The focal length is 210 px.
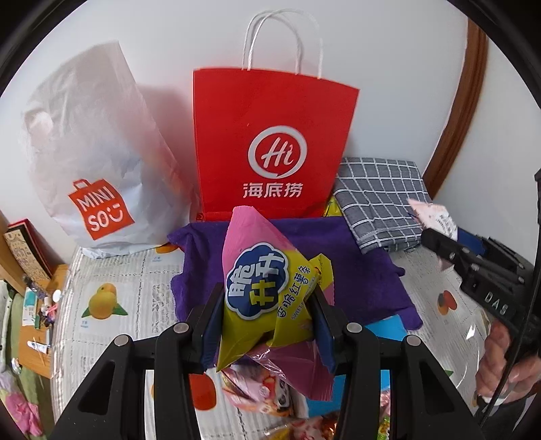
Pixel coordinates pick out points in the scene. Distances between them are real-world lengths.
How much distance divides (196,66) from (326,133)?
23.3cm

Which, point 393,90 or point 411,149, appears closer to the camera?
point 393,90

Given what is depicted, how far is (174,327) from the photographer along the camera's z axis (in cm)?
7.2

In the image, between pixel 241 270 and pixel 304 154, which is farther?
pixel 304 154

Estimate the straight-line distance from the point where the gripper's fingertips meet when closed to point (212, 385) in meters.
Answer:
0.172

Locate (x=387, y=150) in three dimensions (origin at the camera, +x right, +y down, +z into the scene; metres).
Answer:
(0.318, -0.224, 0.448)

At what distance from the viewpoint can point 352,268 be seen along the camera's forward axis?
33.7 cm

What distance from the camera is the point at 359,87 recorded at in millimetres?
313

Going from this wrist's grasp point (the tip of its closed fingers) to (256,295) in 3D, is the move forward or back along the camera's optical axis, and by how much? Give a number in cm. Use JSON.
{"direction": "back", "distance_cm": 4.2}

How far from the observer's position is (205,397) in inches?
7.19

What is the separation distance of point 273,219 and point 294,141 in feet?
0.457

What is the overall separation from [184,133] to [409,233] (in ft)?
1.580

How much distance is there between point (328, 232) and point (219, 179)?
0.216 meters

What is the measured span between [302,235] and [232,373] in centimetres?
26.3

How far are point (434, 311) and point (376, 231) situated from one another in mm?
207

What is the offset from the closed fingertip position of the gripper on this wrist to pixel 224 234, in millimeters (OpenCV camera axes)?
(-69, -37, 209)

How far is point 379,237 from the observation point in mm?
333

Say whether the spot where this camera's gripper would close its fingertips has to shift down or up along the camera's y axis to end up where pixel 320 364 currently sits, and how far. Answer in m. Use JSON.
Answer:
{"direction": "down", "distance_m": 0.037}

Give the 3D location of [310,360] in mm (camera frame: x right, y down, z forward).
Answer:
(23, 66, 94)

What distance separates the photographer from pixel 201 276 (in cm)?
28.8

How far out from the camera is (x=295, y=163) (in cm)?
29.6

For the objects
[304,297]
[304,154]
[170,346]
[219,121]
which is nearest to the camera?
[170,346]

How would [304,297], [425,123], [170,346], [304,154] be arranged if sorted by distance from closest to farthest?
[170,346], [304,297], [304,154], [425,123]

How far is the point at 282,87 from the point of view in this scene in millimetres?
210

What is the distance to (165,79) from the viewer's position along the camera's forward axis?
0.234 meters

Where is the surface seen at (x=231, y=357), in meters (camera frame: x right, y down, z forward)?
(-0.018, 0.061, 0.090)
